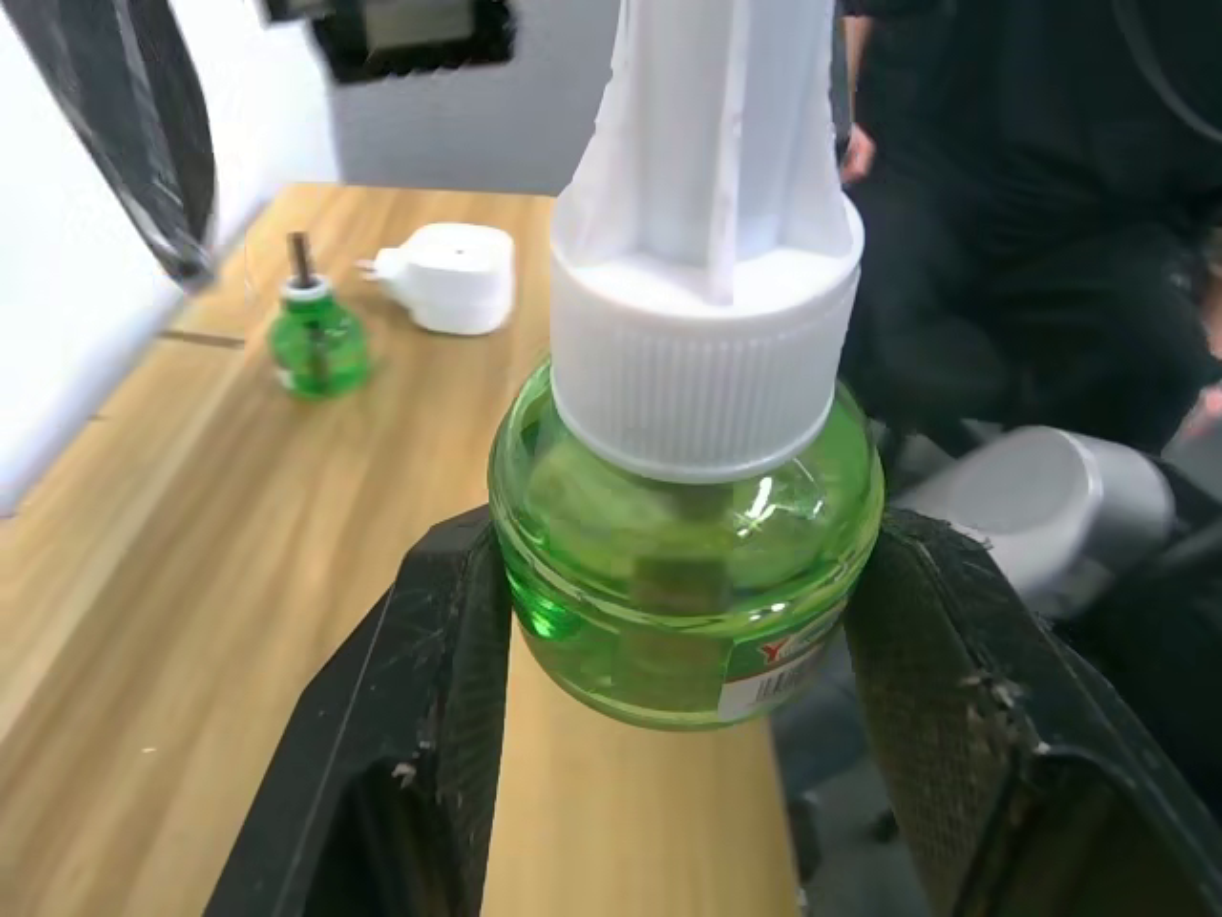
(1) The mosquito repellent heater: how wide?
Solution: ~81 millimeters.
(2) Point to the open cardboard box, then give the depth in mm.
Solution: No open cardboard box in view.
